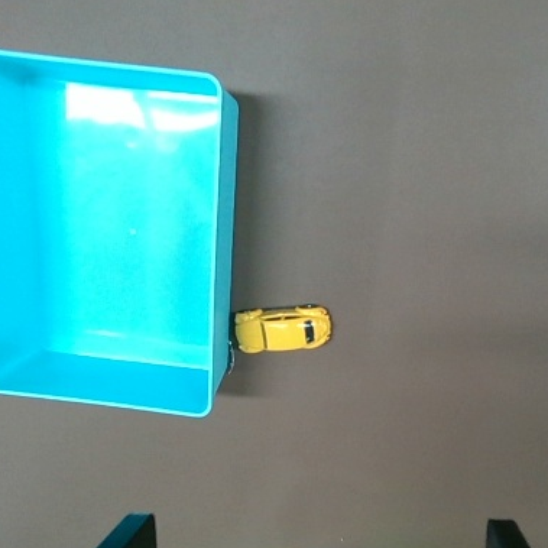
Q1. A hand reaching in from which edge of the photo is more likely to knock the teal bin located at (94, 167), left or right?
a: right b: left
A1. b: left

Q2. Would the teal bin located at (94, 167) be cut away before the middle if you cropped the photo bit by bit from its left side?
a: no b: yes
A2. b: yes

